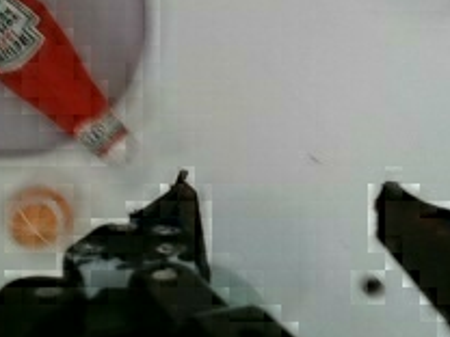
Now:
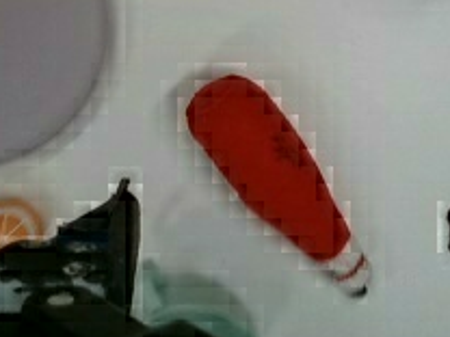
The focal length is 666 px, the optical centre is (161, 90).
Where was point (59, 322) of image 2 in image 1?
on the gripper
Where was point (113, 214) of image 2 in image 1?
on the gripper
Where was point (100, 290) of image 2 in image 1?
on the gripper
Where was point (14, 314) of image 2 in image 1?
on the gripper
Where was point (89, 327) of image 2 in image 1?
on the gripper
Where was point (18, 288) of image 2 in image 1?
on the gripper
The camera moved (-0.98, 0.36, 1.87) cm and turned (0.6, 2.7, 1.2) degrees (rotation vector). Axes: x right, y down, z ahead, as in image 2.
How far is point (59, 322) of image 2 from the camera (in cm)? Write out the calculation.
In image 1: it moves with the camera, so can't triangulate
Depth ≈ 9.3 cm
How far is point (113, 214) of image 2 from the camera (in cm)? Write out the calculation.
In image 1: it moves with the camera, so can't triangulate
Depth ≈ 13.6 cm
